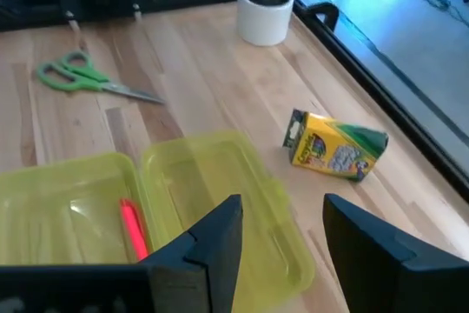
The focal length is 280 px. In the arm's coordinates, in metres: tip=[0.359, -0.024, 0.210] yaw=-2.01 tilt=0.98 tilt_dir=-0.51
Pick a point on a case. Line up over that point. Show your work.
Case: at (176, 191)
Going straight down, the gripper lands at: (250, 298)
Offset right in the picture ≈ -0.092 m
Offset up in the picture ≈ 0.116 m
Picture right, in the arm's axes = (cos(yaw), sin(yaw)) = (cos(-2.01), sin(-2.01)) = (-0.425, -0.905)
Picture up, in the arm's axes = (-sin(yaw), cos(yaw)) = (0.905, -0.425)
Move = offset right × picture right + offset up × picture up = -0.092 × (-0.425, -0.905) + 0.116 × (0.905, -0.425) = (0.144, 0.034) m
Target = tip + move = (0.359, -0.024) + (0.144, 0.034) = (0.503, 0.010) m
Length of the move = √(0.144² + 0.034²) = 0.148 m
Lined up before moving (within 0.02 m)? 0.148 ≥ 0.02, so no
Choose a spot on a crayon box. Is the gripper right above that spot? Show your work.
Crayon box: at (335, 149)
Going straight down, the gripper lands at: (250, 298)
Offset right in the picture ≈ 0.098 m
Offset up in the picture ≈ 0.160 m
Picture right, in the arm's axes = (cos(yaw), sin(yaw)) = (cos(-2.01), sin(-2.01)) = (-0.425, -0.905)
Picture up, in the arm's axes = (-sin(yaw), cos(yaw)) = (0.905, -0.425)
Move = offset right × picture right + offset up × picture up = 0.098 × (-0.425, -0.905) + 0.160 × (0.905, -0.425) = (0.103, -0.157) m
Target = tip + move = (0.359, -0.024) + (0.103, -0.157) = (0.462, -0.181) m
Length of the move = √(0.103² + (-0.157)²) = 0.188 m
Lined up (within 0.02 m)? 0.188 ≥ 0.02, so no
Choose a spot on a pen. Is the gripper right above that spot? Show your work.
Pen: at (133, 228)
Going straight down, the gripper lands at: (250, 298)
Offset right in the picture ≈ -0.129 m
Offset up in the picture ≈ 0.066 m
Picture right, in the arm's axes = (cos(yaw), sin(yaw)) = (cos(-2.01), sin(-2.01)) = (-0.425, -0.905)
Picture up, in the arm's axes = (-sin(yaw), cos(yaw)) = (0.905, -0.425)
Move = offset right × picture right + offset up × picture up = -0.129 × (-0.425, -0.905) + 0.066 × (0.905, -0.425) = (0.115, 0.089) m
Target = tip + move = (0.359, -0.024) + (0.115, 0.089) = (0.474, 0.065) m
Length of the move = √(0.115² + 0.089²) = 0.145 m
Lined up (within 0.02 m)? 0.145 ≥ 0.02, so no
